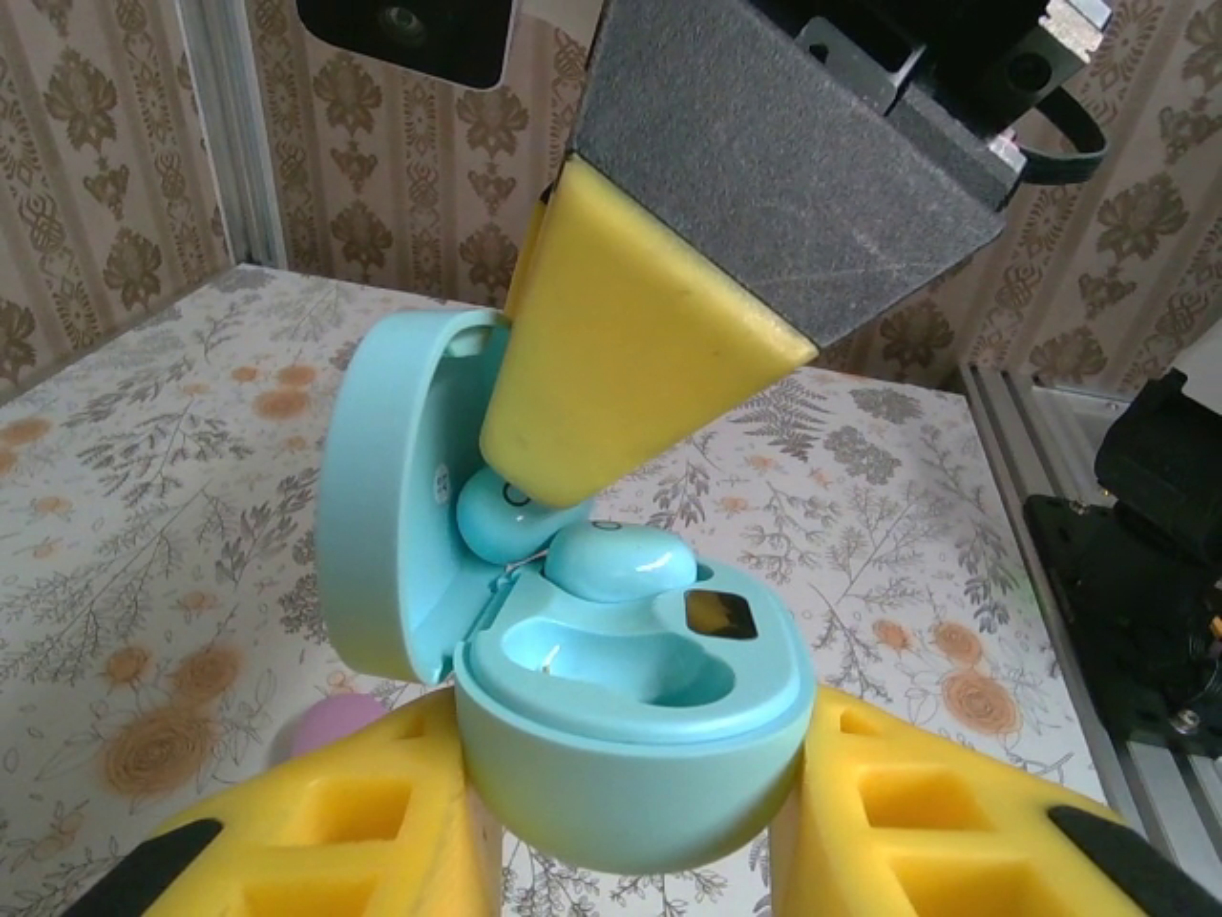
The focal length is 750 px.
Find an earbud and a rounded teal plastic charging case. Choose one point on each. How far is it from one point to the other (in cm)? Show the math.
Earbud: at (604, 562), depth: about 9.7 cm
Rounded teal plastic charging case: at (634, 726), depth: about 6.5 cm
Gap in the image plane: about 1.1 cm
Depth gap = 9.7 - 6.5 = 3.2 cm
Straight-line distance = sqrt(gap in the image plane^2 + depth gap^2) = sqrt(1.1^2 + 3.2^2) = 3.4 cm
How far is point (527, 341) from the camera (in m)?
0.089
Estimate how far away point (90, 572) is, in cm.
40.3
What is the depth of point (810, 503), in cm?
51.6
